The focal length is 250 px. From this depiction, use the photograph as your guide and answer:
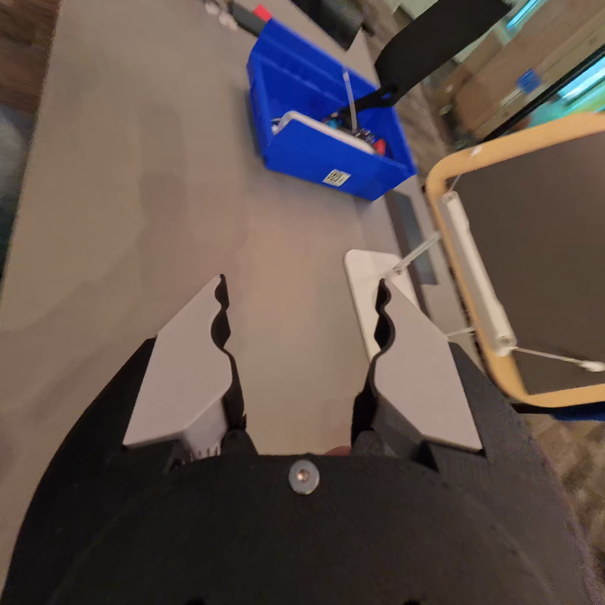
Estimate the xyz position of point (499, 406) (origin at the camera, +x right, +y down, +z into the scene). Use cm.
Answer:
(5.2, 2.8, 6.7)

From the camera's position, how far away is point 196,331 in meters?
0.091

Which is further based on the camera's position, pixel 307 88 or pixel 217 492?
pixel 307 88

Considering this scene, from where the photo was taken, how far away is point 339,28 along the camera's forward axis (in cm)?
28.6

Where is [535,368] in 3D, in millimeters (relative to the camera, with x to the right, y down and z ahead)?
(259, 74, 283)

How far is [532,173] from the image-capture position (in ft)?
1.062

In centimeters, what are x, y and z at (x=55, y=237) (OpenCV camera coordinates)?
(-24.2, -6.4, 24.9)

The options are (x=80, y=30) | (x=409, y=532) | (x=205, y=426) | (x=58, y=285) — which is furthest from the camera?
(x=80, y=30)

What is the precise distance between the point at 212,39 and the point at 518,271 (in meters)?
0.639

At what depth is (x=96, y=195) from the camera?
0.919 feet

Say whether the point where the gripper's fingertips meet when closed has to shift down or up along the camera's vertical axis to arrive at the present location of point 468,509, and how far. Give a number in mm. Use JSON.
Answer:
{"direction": "down", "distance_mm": 52}

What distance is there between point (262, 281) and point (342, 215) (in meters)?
0.239

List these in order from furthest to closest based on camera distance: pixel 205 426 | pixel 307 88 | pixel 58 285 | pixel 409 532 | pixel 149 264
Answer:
1. pixel 307 88
2. pixel 149 264
3. pixel 58 285
4. pixel 205 426
5. pixel 409 532

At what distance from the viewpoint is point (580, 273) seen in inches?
11.46

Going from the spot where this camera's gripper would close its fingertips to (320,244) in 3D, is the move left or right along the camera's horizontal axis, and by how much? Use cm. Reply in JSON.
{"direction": "right", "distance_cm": 3.1}

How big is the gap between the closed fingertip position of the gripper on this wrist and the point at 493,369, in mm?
280

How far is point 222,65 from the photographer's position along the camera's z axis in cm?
45.8

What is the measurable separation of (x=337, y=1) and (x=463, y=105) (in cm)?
407.4

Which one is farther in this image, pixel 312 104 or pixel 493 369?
pixel 312 104

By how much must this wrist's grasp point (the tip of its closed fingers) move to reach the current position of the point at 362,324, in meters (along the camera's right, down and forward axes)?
(0.100, 0.051, 0.269)

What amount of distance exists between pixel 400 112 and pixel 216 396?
11.367 ft

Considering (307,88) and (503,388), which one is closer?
(503,388)

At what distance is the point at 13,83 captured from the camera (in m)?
0.896

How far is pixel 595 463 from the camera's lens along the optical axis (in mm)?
2415

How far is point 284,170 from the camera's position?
1.431ft

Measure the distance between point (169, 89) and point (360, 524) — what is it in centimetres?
53.4
